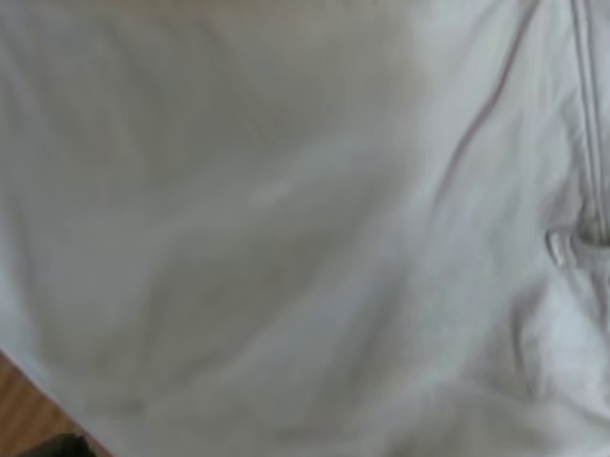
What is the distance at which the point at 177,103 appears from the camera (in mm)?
227

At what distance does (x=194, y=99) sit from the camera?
0.741 feet

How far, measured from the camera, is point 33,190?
0.764 ft

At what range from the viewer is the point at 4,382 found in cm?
26.0

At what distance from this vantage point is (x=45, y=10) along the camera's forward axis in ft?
0.74

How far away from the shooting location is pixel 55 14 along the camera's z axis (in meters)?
0.23
